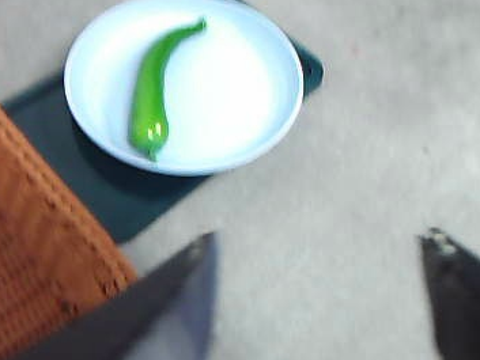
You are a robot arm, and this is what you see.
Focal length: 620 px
In the end effector frame, the vertical misalignment between the approach axis and the wicker basket at (x=26, y=261) is 6.7 inches down.
The wicker basket at (x=26, y=261) appears at a camera distance of 17.2 inches.
Ignoring sideways offset, the pepper at (x=150, y=125) is ahead of the fingertips along the approach axis by 13.8 inches.
